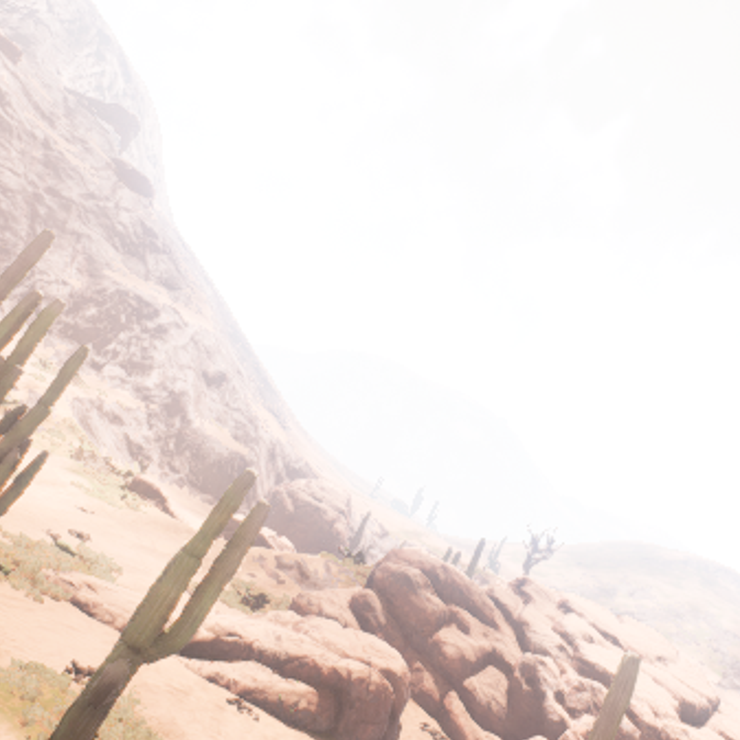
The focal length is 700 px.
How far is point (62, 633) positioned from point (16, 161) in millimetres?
44926

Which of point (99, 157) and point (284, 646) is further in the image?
point (99, 157)

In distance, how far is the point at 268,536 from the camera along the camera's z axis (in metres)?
35.4

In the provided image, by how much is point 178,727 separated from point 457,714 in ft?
28.5

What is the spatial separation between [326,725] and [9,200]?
140 feet

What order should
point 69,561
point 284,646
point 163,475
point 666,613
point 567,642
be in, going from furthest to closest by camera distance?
point 666,613 → point 163,475 → point 567,642 → point 69,561 → point 284,646

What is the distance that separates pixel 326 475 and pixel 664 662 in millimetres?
49960

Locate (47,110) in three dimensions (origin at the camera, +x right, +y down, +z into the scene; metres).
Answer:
(-25.88, -21.61, 59.15)

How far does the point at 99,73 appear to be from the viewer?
79619 millimetres

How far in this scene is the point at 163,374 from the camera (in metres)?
47.4

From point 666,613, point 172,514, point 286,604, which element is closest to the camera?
point 286,604

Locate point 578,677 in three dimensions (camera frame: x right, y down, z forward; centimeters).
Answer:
(565, 788, 1940)

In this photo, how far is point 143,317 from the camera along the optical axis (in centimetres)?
4861

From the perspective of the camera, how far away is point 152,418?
146 ft

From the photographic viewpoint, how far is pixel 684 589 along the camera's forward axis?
75.5 m

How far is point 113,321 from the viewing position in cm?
4693

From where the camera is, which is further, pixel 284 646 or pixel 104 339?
pixel 104 339

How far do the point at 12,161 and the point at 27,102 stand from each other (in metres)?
10.4

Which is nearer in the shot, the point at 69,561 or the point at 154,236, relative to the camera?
the point at 69,561

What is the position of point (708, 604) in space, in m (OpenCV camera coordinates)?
(34.70, 23.39, 71.75)

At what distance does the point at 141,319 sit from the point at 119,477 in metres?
21.4

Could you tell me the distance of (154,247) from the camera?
195 feet

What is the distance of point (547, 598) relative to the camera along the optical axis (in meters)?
24.4
